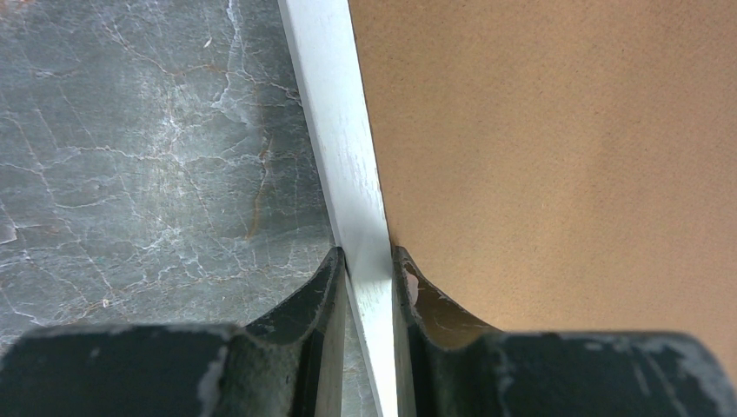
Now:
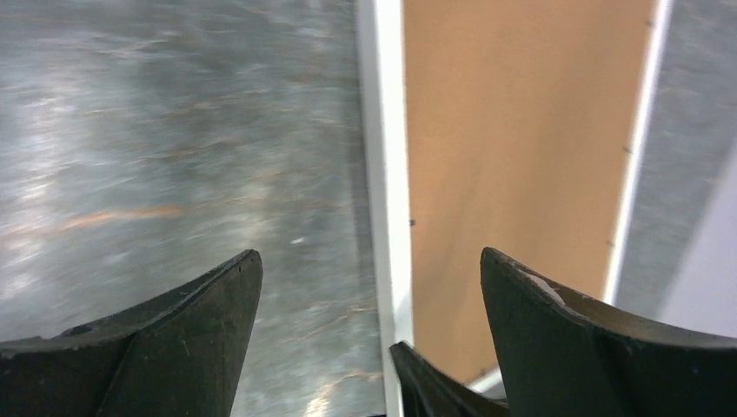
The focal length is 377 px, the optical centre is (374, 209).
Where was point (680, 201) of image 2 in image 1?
out of view
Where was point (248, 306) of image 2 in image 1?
on the gripper
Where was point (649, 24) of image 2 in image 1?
out of view
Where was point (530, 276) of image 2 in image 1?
on the gripper
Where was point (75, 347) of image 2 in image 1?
on the gripper
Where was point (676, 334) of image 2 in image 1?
on the gripper
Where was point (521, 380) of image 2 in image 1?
on the gripper
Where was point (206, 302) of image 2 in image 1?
on the gripper
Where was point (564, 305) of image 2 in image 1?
on the gripper
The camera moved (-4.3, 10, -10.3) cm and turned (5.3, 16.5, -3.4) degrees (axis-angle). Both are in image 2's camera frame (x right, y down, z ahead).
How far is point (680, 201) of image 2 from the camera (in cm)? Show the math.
Same point in image 1: out of view, so can't triangulate
Depth by eye ≈ 60.4 cm
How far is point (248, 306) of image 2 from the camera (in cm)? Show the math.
Same point in image 1: it moves with the camera, so can't triangulate
Depth by eye ≈ 13.0 cm
